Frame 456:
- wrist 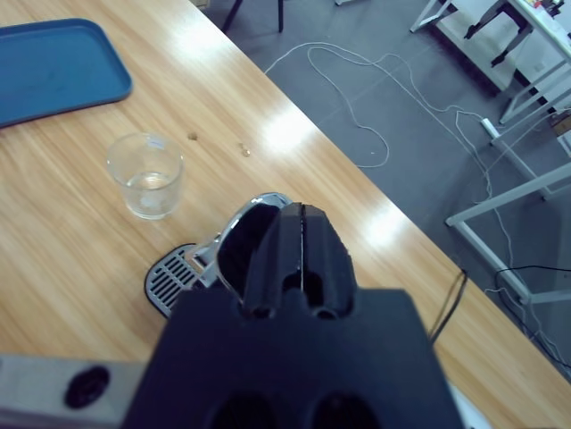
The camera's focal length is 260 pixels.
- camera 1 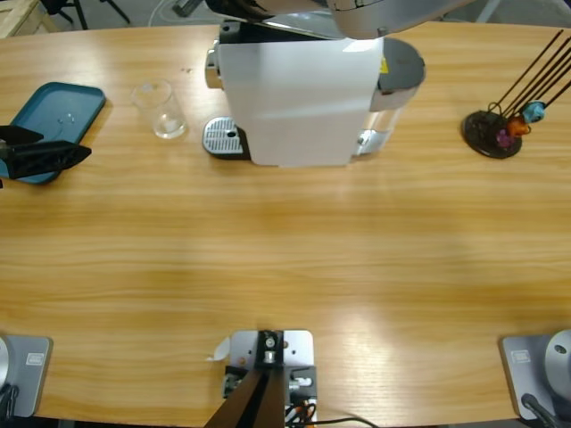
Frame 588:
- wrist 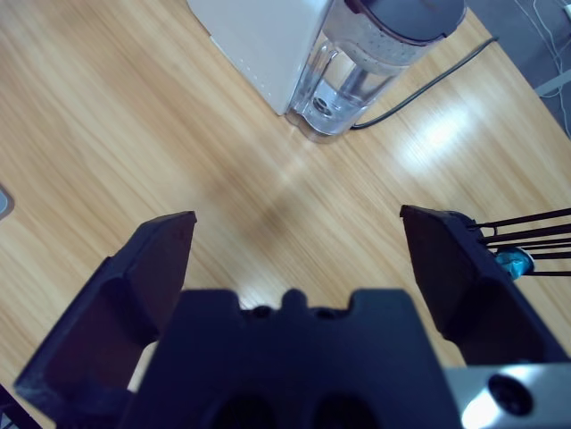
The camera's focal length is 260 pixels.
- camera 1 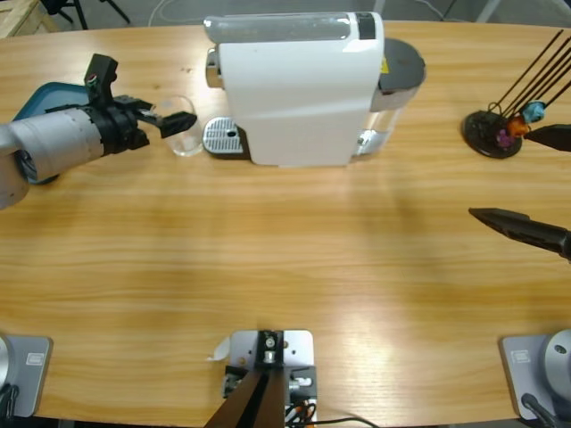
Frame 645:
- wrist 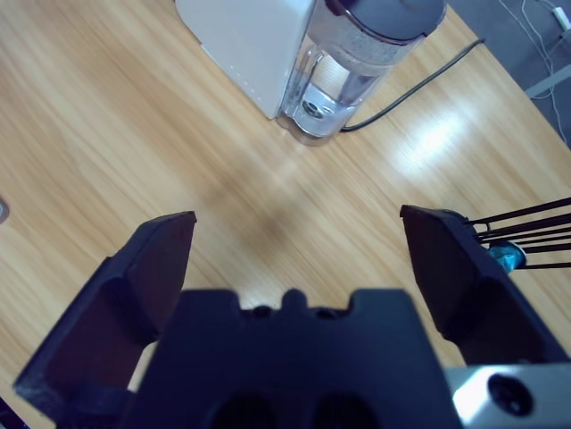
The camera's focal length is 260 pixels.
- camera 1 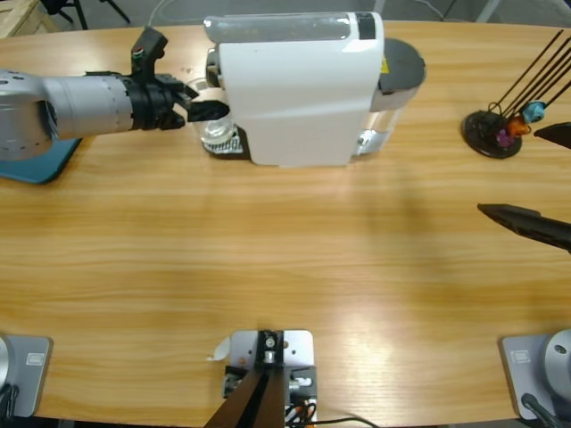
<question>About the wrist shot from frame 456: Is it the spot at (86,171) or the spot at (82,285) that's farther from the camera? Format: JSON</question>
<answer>{"result": "spot at (86,171)"}</answer>
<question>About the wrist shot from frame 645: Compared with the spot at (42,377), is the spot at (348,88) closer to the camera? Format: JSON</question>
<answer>{"result": false}</answer>
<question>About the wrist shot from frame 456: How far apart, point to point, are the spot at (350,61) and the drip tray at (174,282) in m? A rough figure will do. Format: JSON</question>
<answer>{"result_m": 2.2}</answer>
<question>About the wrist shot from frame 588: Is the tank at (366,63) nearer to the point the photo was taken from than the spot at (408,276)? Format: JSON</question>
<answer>{"result": true}</answer>
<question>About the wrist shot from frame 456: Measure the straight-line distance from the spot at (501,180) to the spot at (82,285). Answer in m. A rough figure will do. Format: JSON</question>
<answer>{"result_m": 2.7}</answer>
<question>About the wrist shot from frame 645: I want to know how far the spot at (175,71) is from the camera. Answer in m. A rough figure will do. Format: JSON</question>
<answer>{"result_m": 0.3}</answer>
